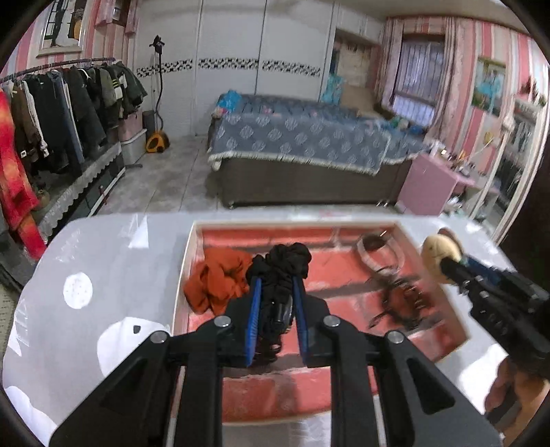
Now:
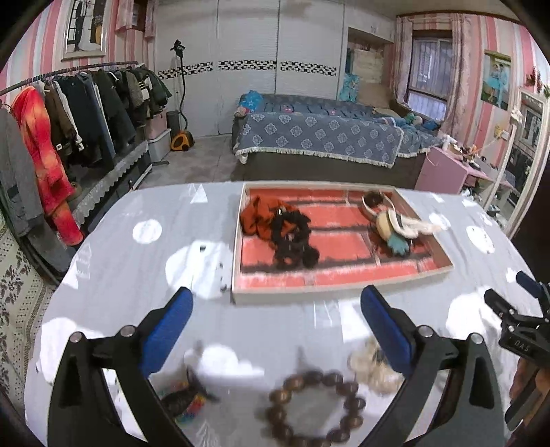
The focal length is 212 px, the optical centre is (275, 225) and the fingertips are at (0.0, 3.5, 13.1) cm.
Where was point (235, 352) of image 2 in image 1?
out of view
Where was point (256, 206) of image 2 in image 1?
[206, 279]
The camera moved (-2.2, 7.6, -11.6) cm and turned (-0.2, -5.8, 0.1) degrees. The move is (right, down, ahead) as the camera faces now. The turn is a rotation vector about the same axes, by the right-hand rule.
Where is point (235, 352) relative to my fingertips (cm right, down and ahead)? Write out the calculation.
Same point in image 1: out of view, so can't triangulate
Estimated depth ≈ 19.5 cm
Right of the camera ≈ -4.3 cm
Down from the camera ≈ 13.5 cm
From the fingertips = (right, down, depth) − fingertips = (-4.3, 13.5, 19.5) − (0.0, 3.5, 13.1) = (-4.3, 10.0, 6.4) cm
Between the fingers? no
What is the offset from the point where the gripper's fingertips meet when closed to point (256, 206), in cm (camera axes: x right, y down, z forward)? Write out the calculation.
Same point in image 1: (206, 279)
Lens distortion: small
Without the rotation = (206, 279) rotated by (0.2, 5.8, -0.1) degrees = (229, 277)
Disparity in y = 277 − 206 = 71 px
Pixels from centre = 277 − 225 = 52 px
Depth = (focal length × move down − pixels from centre × move ahead) ÷ disparity = (212 × 7.6 − 52 × (-11.6)) ÷ 71 = (1611.2 − (-603.2)) ÷ 71 = 2214.4 ÷ 71 = 31.2 cm
Right of the camera = (x − centre x) × depth ÷ focal length = (256 − 275) × 31.2 ÷ 212 = -2.8 cm
Down from the camera = (y − centre y) × depth ÷ focal length = (206 − 225) × 31.2 ÷ 212 = -2.8 cm
From the fingertips = (right, down, depth) − fingertips = (-2.8, -2.8, 31.2) − (0.0, 3.5, 13.1) = (-2.8, -6.3, 18.1) cm
Between the fingers? no
